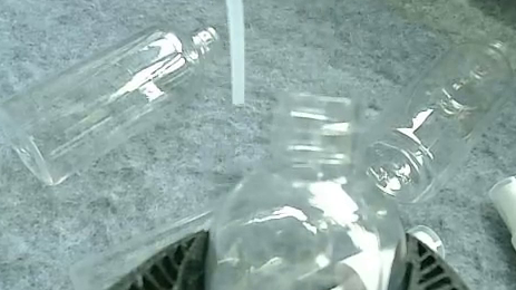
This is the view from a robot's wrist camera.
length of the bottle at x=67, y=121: 123mm
